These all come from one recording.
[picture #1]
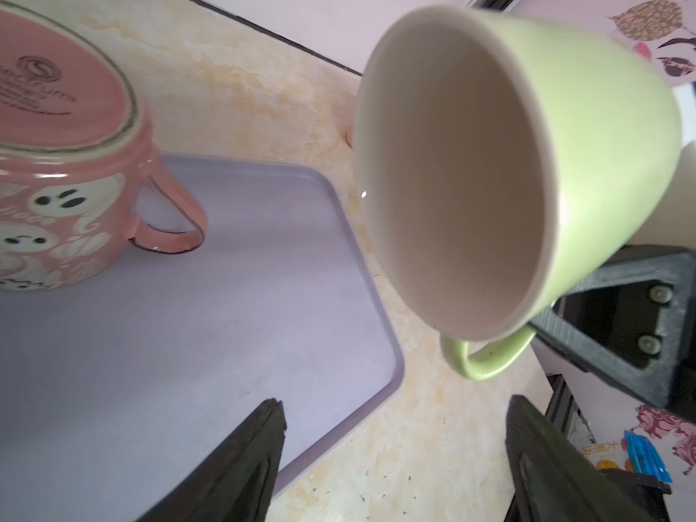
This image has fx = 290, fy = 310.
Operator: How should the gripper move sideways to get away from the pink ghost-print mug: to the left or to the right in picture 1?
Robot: Right.
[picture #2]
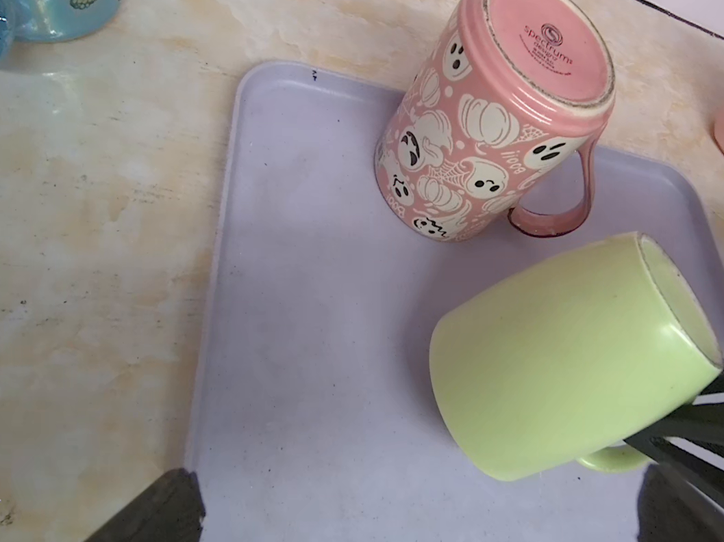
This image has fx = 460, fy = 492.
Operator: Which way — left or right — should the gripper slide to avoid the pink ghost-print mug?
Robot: Left.
